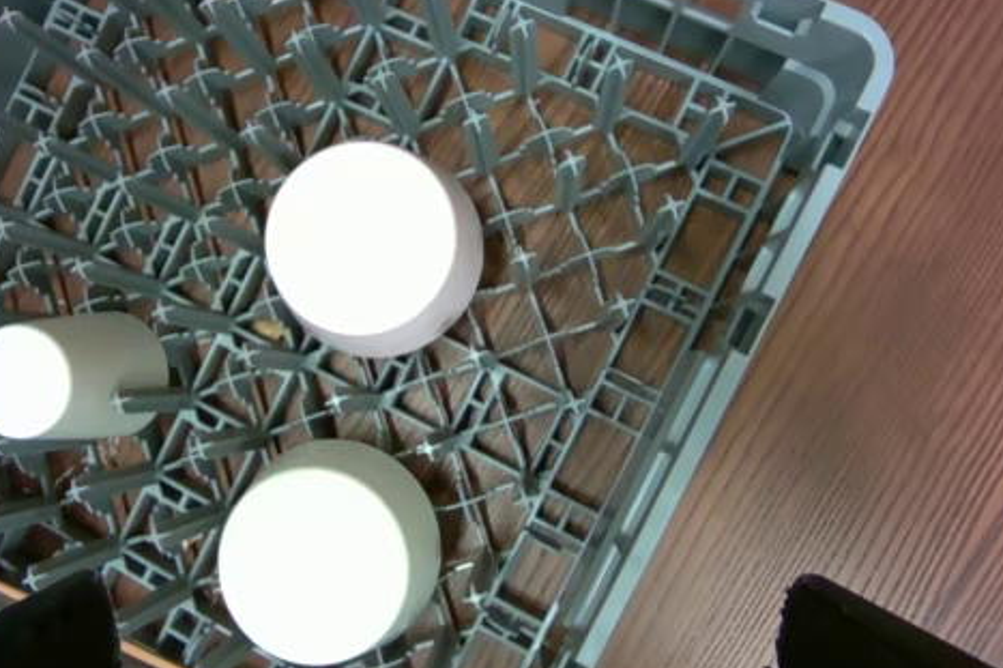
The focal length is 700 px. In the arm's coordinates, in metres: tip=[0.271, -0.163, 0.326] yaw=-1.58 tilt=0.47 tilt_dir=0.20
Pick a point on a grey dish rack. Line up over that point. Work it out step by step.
Grey dish rack: at (645, 112)
Going straight down, the gripper lands at: (502, 429)
Gap right in the picture ~ 0.085 m
Gap up in the picture ~ 0.191 m
Picture right, in the arm's axes = (cos(yaw), sin(yaw)) = (cos(-1.58), sin(-1.58)) = (-0.009, -1.000)
Picture up, in the arm's axes = (-sin(yaw), cos(yaw)) = (1.000, -0.009)
Move = gap right * picture right + gap up * picture up = 0.085 * (-0.009, -1.000) + 0.191 * (1.000, -0.009) = (0.190, -0.087) m
Target = tip + move = (0.271, -0.163) + (0.190, -0.087) = (0.461, -0.250) m
Distance to move = sqrt(0.190**2 + (-0.087)**2) = 0.209 m
Lined up to begin with (within 0.02 m)? 0.209 >= 0.02, so no
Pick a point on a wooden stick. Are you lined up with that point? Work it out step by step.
Wooden stick: at (138, 651)
Going straight down, the gripper lands at: (502, 429)
Gap right in the picture ~ -0.217 m
Gap up in the picture ~ -0.137 m
Picture right, in the arm's axes = (cos(yaw), sin(yaw)) = (cos(-1.58), sin(-1.58)) = (-0.009, -1.000)
Picture up, in the arm's axes = (-sin(yaw), cos(yaw)) = (1.000, -0.009)
Move = gap right * picture right + gap up * picture up = -0.217 * (-0.009, -1.000) + (-0.137) * (1.000, -0.009) = (-0.135, 0.218) m
Target = tip + move = (0.271, -0.163) + (-0.135, 0.218) = (0.136, 0.055) m
Distance to move = sqrt((-0.135)**2 + 0.218**2) = 0.256 m
Lined up (within 0.02 m)? 0.256 >= 0.02, so no
